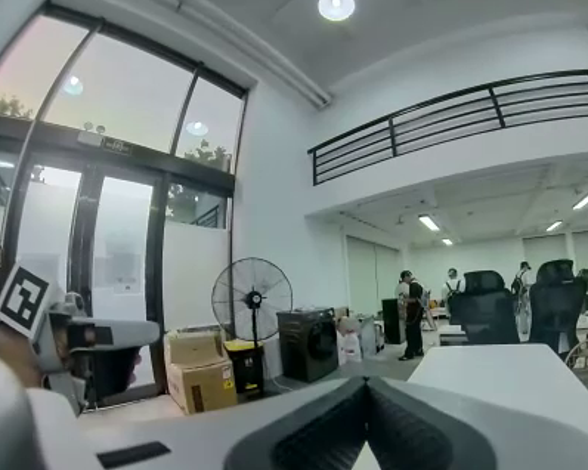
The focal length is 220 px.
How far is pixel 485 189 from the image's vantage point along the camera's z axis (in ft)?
8.73

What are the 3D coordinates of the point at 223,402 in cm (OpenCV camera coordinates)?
(-75.4, 150.2, 178.6)

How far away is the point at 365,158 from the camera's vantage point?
343.4 cm

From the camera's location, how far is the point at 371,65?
362.9 cm

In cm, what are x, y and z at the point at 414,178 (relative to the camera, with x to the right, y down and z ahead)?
(149.4, -78.4, 255.2)

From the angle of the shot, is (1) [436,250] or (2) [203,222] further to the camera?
(1) [436,250]

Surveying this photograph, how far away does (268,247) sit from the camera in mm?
3311

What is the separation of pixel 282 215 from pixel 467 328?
3.02m

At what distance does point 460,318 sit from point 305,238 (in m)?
2.93

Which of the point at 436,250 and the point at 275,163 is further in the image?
the point at 436,250

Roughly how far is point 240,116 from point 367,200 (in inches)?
103.37

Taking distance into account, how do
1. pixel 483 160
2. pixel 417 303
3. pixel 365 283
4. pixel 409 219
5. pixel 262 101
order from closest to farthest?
pixel 483 160 → pixel 417 303 → pixel 262 101 → pixel 409 219 → pixel 365 283

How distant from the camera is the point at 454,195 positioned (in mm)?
3092

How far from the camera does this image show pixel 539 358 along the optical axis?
423 millimetres

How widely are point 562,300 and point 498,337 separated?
1.710 feet

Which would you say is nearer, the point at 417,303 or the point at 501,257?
the point at 417,303

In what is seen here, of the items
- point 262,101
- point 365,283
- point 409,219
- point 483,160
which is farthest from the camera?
point 365,283

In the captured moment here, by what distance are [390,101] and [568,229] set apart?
19.357 ft

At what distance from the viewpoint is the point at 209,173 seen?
324.2 centimetres

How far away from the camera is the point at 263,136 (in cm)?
365.1

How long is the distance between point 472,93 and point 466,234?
3811 mm

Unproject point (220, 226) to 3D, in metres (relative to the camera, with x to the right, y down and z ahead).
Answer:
(-1.072, -0.128, 3.383)

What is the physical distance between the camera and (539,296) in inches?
31.49
